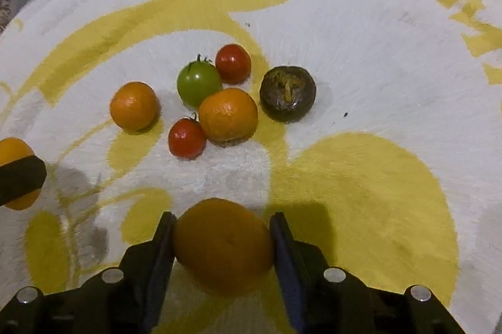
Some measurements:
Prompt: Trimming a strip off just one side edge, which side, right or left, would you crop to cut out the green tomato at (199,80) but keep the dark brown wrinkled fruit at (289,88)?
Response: left

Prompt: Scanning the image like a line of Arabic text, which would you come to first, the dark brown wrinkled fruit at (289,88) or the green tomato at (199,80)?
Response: the dark brown wrinkled fruit

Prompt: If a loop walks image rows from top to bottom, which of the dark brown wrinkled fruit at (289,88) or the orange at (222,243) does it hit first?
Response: the dark brown wrinkled fruit

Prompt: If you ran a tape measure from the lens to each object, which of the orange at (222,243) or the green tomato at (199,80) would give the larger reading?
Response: the green tomato

